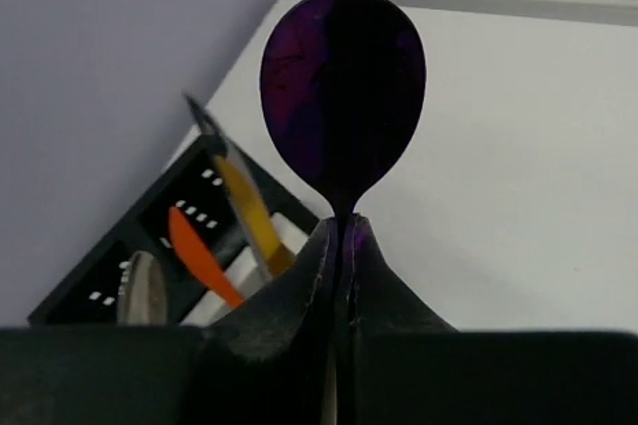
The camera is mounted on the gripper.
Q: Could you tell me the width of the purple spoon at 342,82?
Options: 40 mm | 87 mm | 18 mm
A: 40 mm
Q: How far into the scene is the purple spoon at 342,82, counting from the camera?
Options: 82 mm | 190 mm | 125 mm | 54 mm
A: 125 mm
